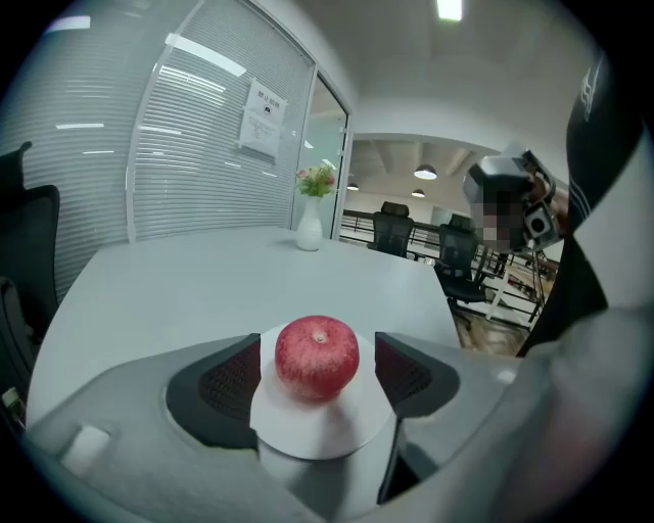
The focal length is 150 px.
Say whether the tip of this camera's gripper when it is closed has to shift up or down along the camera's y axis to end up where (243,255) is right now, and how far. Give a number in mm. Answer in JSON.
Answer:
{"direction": "up", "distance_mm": 67}

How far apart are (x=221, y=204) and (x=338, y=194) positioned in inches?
64.98

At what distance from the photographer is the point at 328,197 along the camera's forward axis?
1.939m

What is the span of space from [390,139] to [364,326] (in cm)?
257.4

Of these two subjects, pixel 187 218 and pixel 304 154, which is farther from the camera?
pixel 304 154

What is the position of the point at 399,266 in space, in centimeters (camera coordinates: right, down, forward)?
(27.9, 2.3, 55.7)

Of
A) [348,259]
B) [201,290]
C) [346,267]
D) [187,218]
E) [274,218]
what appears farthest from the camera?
[274,218]

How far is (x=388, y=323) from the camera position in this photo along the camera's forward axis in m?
0.233

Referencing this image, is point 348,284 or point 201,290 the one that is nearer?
point 201,290

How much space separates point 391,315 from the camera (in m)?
0.256

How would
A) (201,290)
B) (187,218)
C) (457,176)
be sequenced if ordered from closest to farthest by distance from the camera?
(201,290) → (187,218) → (457,176)

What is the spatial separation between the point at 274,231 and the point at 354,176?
5316mm

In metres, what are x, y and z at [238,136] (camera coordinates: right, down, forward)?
(-0.518, -0.736, 0.695)

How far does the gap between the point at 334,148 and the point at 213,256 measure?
1975 millimetres

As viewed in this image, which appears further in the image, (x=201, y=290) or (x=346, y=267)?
(x=346, y=267)

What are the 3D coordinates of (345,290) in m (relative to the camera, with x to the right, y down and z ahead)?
(0.043, 0.065, 0.324)

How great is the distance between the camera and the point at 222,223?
2.605ft

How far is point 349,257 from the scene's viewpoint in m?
0.572

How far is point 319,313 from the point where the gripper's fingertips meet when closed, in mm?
135

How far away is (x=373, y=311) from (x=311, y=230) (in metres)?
0.395

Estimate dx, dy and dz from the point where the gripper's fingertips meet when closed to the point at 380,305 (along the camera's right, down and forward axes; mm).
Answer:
(97, 35, 172)

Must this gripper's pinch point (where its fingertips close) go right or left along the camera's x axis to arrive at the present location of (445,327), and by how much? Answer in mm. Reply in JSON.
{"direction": "right", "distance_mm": 208}

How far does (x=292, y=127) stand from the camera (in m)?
1.012

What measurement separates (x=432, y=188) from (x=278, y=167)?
5589 millimetres

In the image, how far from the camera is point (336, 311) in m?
0.251

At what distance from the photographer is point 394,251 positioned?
1.823 meters

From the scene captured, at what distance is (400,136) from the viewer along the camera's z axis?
164.8 centimetres
